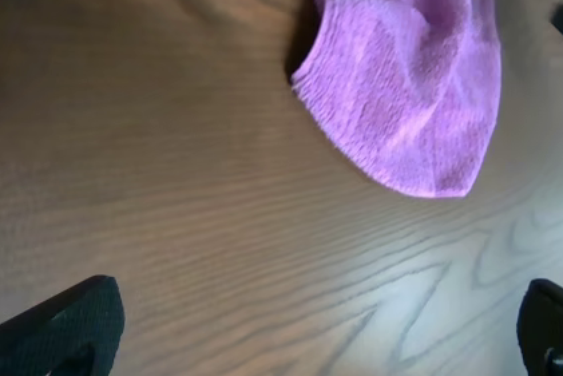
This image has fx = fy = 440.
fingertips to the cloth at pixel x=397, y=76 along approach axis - 8.4 in.
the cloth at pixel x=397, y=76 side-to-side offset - Right 2.2 in.
